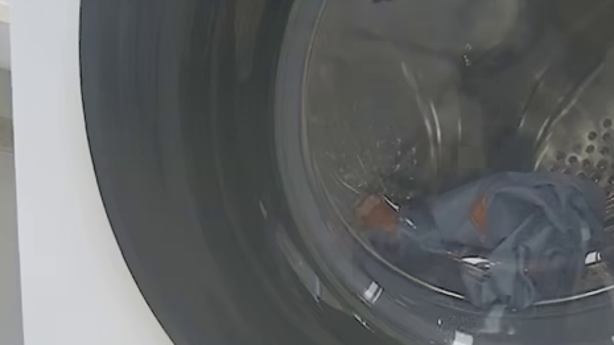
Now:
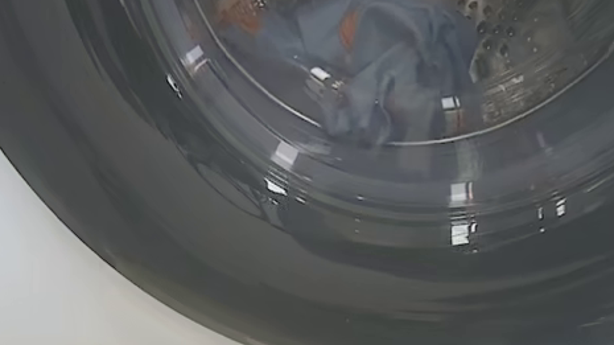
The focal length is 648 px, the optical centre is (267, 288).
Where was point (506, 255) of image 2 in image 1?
out of view
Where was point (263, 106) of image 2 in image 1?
[410, 291]
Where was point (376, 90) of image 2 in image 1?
[515, 260]
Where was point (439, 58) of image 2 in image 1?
[571, 223]
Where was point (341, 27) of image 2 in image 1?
[472, 212]
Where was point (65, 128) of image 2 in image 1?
out of view
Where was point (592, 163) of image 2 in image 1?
out of view
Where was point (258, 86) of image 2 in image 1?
[402, 270]
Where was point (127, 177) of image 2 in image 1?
out of view
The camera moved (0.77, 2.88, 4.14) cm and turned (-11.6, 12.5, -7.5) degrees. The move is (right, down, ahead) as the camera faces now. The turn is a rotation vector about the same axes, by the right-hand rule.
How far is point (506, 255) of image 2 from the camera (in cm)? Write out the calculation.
In image 1: out of view, so can't triangulate
Estimated depth ≈ 34.1 cm
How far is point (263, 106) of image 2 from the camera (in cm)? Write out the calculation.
In image 1: (410, 291)
Lens distortion: small
With the camera's turn undone = (410, 291) rotated by (11.6, -12.5, 7.5) degrees = (275, 169)
Shift in y = 169 − 106 = 63 px
Pixels from centre = 169 − 288 = -119 px
Depth = (focal length × move down − pixels from centre × move ahead) ÷ shift = (648 × 2.88 − (-119) × 4.14) ÷ 63 = (1866.24 − (-492.66)) ÷ 63 = 2358.9 ÷ 63 = 37.4 cm
